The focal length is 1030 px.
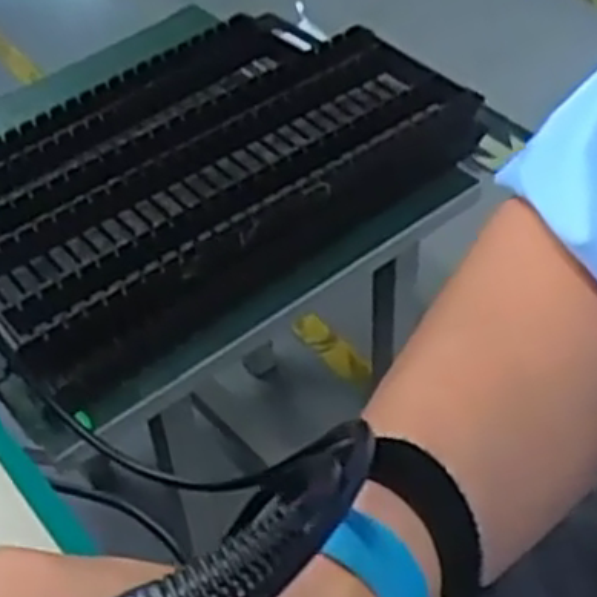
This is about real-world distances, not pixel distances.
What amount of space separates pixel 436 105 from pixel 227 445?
0.474 meters

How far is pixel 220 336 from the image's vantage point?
715mm

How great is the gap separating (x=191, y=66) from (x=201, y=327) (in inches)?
11.86

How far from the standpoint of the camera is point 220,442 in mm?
1115

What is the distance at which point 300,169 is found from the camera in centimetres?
76.6

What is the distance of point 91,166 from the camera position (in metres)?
0.761

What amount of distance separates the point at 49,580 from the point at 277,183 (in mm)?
574

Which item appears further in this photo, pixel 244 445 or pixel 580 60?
pixel 580 60

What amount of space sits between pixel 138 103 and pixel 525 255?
1.957 feet

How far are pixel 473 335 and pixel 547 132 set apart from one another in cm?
9.3

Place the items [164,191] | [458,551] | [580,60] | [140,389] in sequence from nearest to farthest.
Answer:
1. [458,551]
2. [140,389]
3. [164,191]
4. [580,60]

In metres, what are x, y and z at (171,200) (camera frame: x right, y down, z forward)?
(-0.096, -0.074, 0.775)

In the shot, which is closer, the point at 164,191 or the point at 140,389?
the point at 140,389

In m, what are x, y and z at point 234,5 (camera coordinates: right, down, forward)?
(-0.129, -0.588, 2.071)

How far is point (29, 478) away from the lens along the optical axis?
32.8 cm

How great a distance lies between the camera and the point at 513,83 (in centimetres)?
184.9

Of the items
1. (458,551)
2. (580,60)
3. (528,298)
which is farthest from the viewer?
(580,60)

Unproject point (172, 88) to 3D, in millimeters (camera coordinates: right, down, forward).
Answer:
(-111, -185, 908)

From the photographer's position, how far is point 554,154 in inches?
14.81

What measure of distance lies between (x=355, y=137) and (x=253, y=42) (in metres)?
0.213

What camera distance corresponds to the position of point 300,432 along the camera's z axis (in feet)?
3.787

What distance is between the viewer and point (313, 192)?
0.743m

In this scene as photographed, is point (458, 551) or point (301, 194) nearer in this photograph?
point (458, 551)
